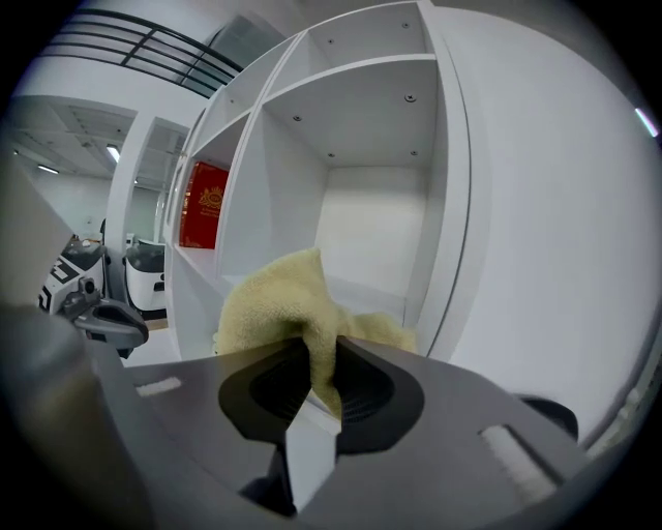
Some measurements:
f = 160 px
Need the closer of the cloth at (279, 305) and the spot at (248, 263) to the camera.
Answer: The cloth at (279, 305).
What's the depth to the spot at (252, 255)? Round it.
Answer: Approximately 26 centimetres.
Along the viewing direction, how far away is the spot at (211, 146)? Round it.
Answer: Approximately 31 centimetres.
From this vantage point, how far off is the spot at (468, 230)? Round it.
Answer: Approximately 8 centimetres.
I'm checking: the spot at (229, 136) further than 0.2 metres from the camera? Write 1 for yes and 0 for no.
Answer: 1
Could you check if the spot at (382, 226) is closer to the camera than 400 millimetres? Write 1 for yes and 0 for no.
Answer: 1
